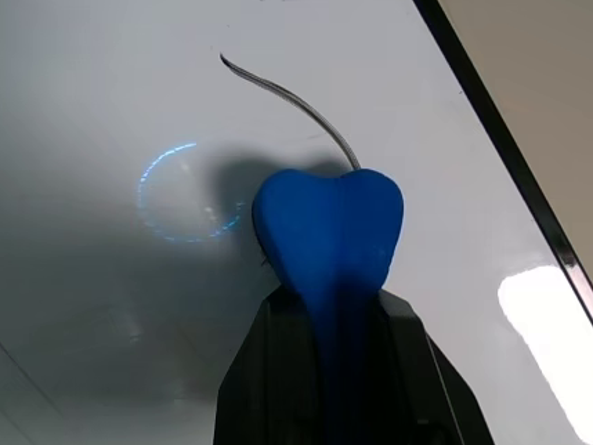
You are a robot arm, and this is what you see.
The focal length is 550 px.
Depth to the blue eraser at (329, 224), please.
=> 126 millimeters
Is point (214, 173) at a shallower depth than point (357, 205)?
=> nope
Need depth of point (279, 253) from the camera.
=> 122 millimeters
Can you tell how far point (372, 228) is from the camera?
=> 128 millimeters
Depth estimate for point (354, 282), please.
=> 122 millimeters
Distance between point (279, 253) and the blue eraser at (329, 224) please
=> 14 millimeters
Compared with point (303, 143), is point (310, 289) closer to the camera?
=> yep
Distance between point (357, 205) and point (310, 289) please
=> 24 millimeters
